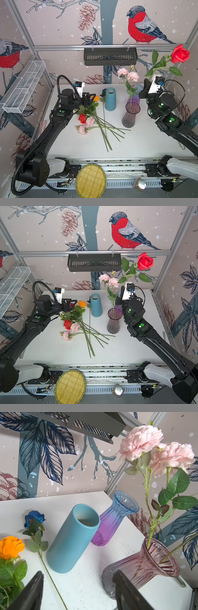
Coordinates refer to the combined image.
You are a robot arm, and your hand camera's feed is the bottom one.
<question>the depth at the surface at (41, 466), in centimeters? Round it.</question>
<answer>45 cm</answer>
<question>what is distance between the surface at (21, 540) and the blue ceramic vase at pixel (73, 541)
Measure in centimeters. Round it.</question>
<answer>18 cm</answer>
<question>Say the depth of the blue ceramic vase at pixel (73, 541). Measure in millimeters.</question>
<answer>261 mm</answer>
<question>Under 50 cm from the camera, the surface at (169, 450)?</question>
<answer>yes</answer>
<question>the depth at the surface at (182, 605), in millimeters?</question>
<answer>554 mm</answer>
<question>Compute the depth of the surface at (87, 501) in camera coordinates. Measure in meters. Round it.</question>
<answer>0.69 m</answer>
